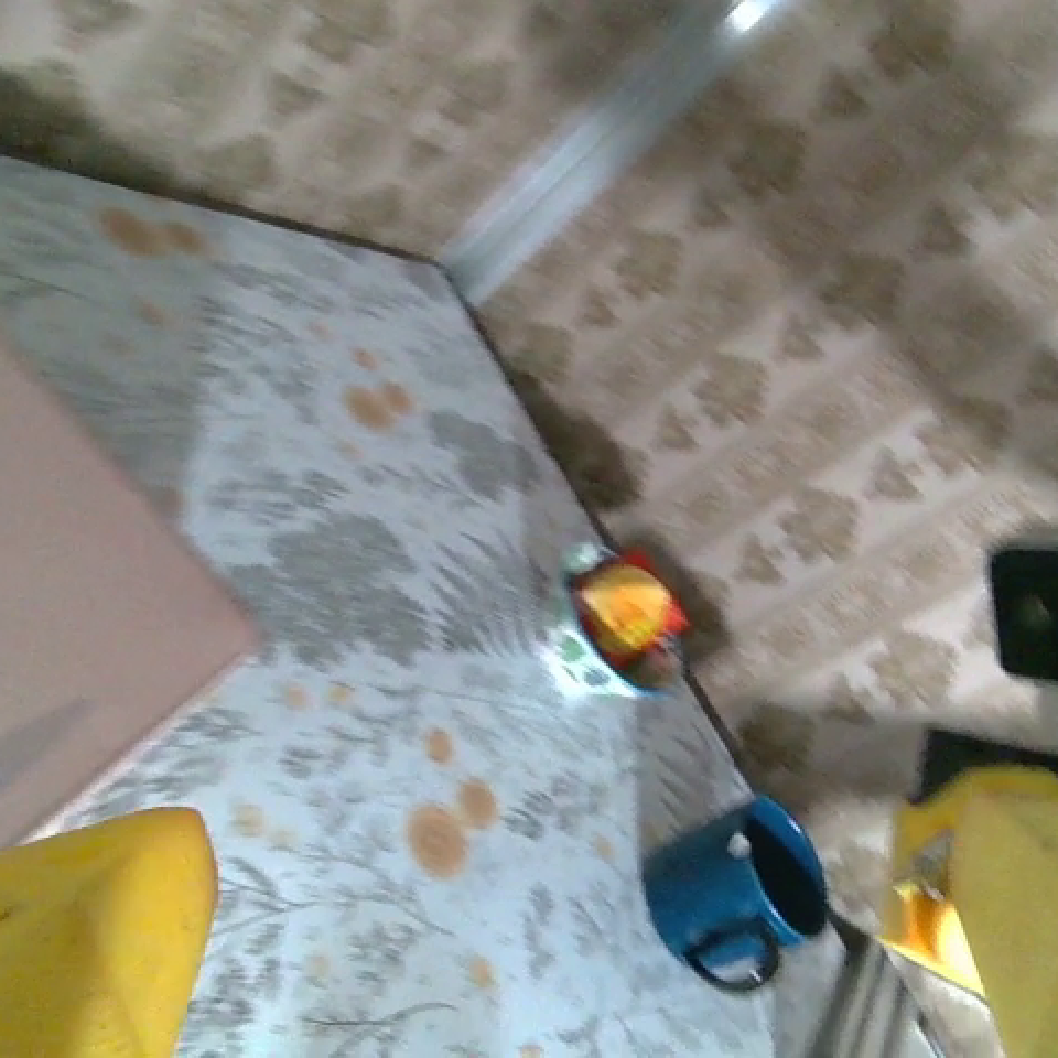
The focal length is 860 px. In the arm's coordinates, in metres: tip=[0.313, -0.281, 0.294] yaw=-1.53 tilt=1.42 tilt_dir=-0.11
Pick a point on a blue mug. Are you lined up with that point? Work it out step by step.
Blue mug: at (746, 893)
Where the gripper would land if lowered straight down: left of the picture
Error right in the picture ≈ 0.344 m
Error up in the picture ≈ 0.206 m
Picture right, in the arm's axes = (cos(yaw), sin(yaw)) = (cos(-1.53), sin(-1.53)) = (0.041, -0.999)
Picture up, in the arm's axes = (-sin(yaw), cos(yaw)) = (0.999, 0.041)
Move = error right × picture right + error up × picture up = 0.344 × (0.041, -0.999) + 0.206 × (0.999, 0.041) = (0.220, -0.335) m
Target = tip + move = (0.313, -0.281) + (0.220, -0.335) = (0.533, -0.616) m
Distance to move = √(0.220² + (-0.335)²) = 0.401 m
Lined up (within 0.02 m)? 0.401 ≥ 0.02, so no
